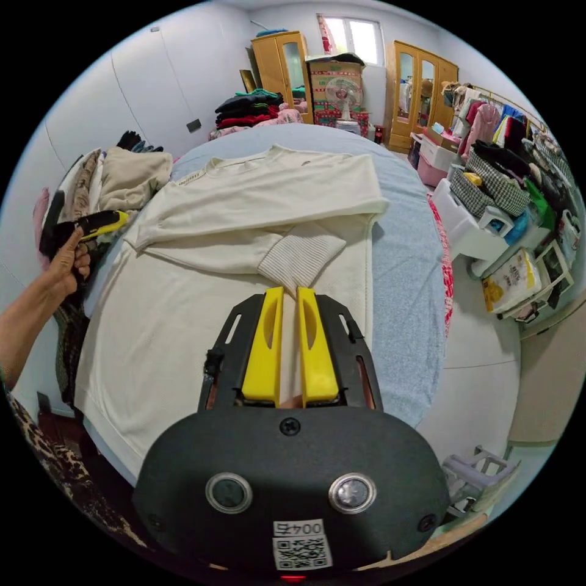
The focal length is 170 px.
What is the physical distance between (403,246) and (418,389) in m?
0.17

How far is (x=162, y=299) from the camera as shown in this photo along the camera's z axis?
217 mm

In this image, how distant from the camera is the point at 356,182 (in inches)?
9.91

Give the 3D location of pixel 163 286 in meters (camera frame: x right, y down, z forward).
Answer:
(-0.206, -0.017, 0.227)

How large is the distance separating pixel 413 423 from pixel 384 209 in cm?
25.4

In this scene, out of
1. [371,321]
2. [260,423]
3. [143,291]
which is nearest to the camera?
[260,423]

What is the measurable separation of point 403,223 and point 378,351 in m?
0.19

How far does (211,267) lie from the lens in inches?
8.48

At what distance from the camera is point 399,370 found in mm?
138

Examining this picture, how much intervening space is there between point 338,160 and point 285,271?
316 millimetres

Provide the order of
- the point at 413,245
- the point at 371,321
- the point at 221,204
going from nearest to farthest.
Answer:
the point at 371,321 < the point at 413,245 < the point at 221,204

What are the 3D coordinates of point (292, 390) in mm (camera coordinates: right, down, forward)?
(0, 87, 145)

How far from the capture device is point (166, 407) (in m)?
0.15

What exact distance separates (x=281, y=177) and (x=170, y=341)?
347mm

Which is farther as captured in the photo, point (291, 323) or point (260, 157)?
point (260, 157)

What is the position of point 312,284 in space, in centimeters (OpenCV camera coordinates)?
(2.1, -1.5, 18.7)

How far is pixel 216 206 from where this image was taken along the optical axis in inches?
11.03

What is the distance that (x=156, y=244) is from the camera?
27.3cm

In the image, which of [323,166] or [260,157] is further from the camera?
[260,157]

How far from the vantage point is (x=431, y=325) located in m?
0.15

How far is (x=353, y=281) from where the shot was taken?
0.18 metres

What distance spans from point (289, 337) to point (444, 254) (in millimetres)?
239

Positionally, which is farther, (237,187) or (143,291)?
(237,187)
